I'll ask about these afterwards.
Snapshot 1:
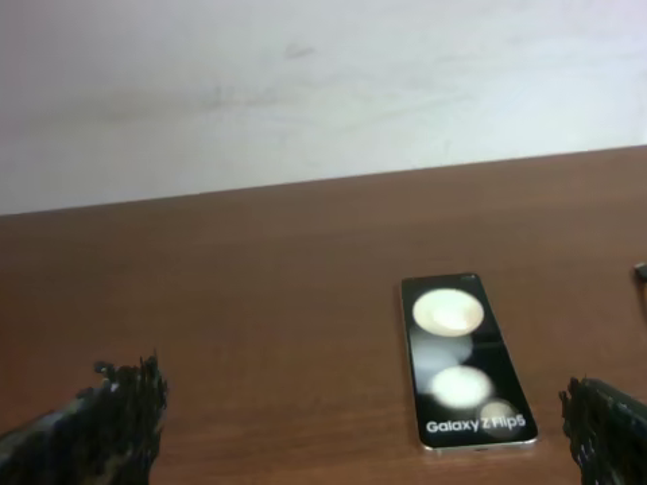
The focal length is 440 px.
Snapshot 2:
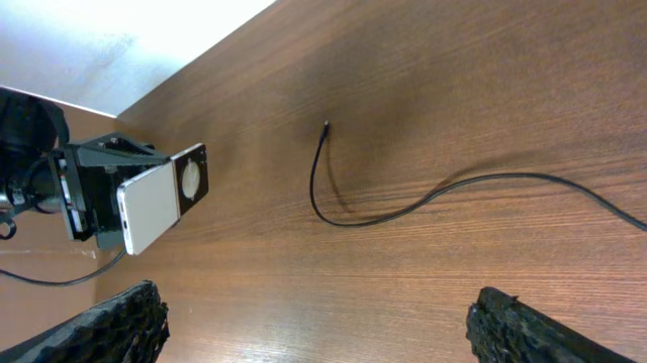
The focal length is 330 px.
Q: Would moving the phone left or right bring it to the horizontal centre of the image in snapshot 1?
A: Left
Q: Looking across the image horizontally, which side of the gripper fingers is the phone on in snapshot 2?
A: Left
